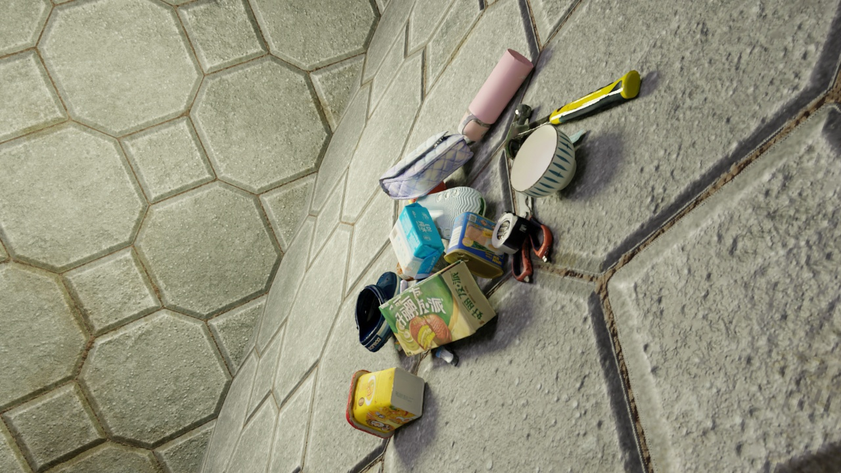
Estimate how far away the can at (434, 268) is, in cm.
128.9
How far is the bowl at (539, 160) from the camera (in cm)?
95.8
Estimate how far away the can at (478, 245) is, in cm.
103.6
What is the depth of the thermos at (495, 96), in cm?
126.0
